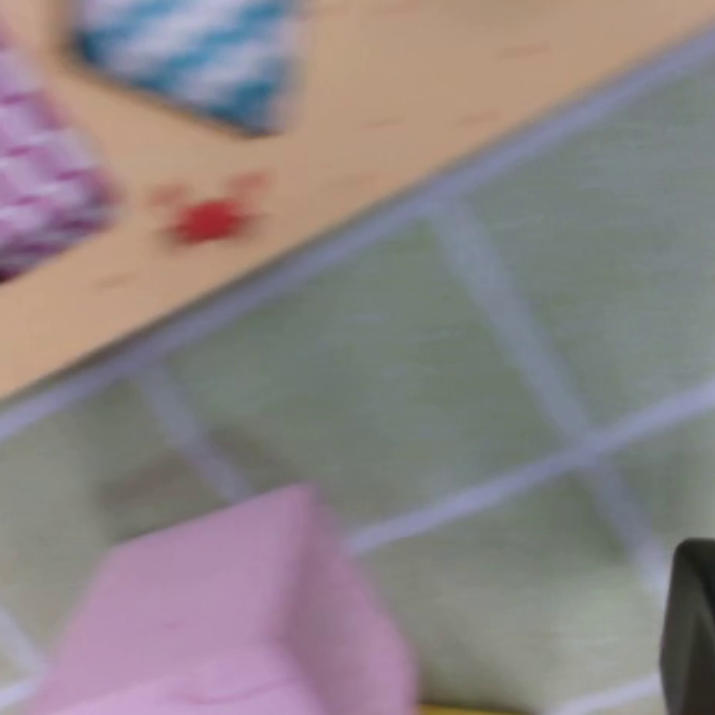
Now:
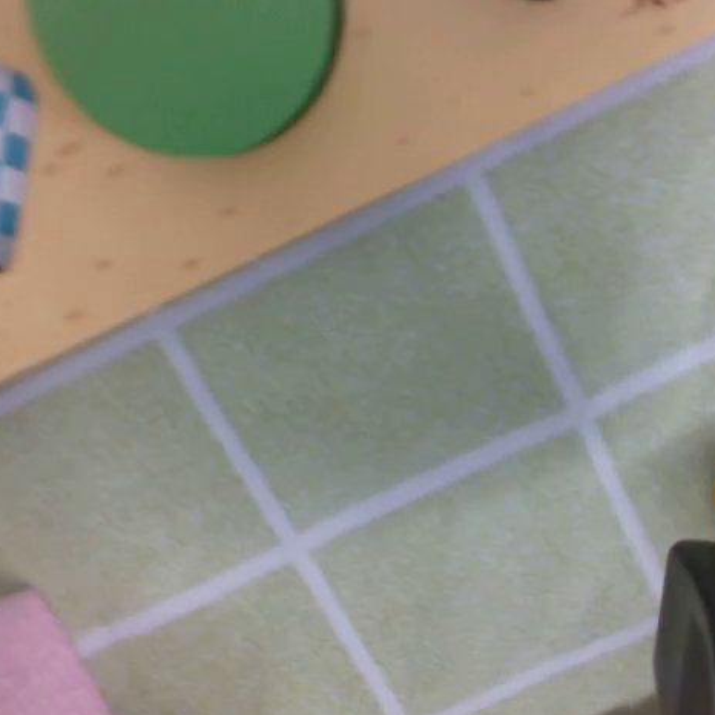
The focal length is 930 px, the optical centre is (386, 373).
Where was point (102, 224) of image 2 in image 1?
[385, 73]
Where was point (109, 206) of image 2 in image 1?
[394, 51]
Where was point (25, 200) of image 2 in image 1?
[304, 49]
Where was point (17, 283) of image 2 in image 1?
[295, 145]
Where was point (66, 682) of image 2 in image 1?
[340, 577]
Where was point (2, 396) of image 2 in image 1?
[275, 275]
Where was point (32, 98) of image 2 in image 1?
out of view
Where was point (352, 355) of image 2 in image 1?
[661, 223]
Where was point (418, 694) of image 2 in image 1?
hidden
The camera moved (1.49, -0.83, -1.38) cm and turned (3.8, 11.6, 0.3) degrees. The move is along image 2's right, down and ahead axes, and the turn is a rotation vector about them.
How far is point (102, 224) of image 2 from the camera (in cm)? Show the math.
Match in image 1: (385, 73)
Lens distortion: small
Without the rotation = (385, 73) rotated by (-3.8, -11.6, -0.3) degrees = (194, 135)
Parallax in x = 194 − 102 = 92 px
Pixels from centre = 194 − 386 = -192 px
Depth = (focal length × move right − pixels from centre × move ahead) / parallax = (930 × 1.49 − (-192) × (-1.38)) / 92 = (1385.7 − 264.96) / 92 = 1120.74 / 92 = 12.2 cm
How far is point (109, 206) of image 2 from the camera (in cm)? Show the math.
Match in image 1: (394, 51)
Lens distortion: small
Without the rotation = (394, 51) rotated by (-3.8, -11.6, -0.3) degrees = (204, 114)
Parallax in x = 204 − 109 = 95 px
Pixels from centre = 204 − 386 = -182 px
Depth = (focal length × move right − pixels from centre × move ahead) / parallax = (930 × 1.49 − (-182) × (-1.38)) / 95 = (1385.7 − 251.16) / 95 = 1134.54 / 95 = 11.9 cm
